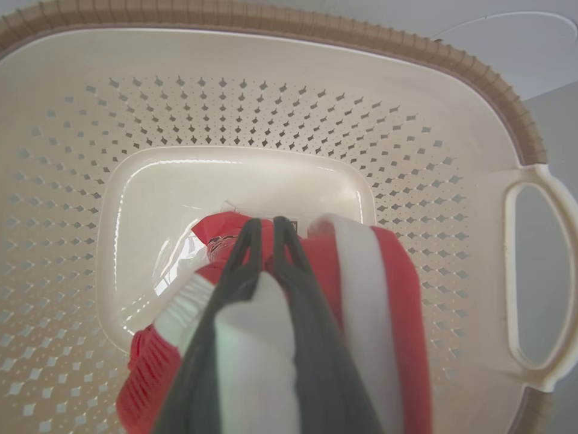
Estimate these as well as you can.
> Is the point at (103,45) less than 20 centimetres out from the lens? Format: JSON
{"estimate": true}
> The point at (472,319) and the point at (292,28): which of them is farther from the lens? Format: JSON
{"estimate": "point at (472,319)"}
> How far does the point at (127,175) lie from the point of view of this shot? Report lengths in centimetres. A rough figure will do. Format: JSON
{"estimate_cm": 26}
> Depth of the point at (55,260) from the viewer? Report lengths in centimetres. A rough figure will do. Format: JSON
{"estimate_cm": 19}
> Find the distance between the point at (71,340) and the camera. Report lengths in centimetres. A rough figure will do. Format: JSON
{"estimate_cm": 20}
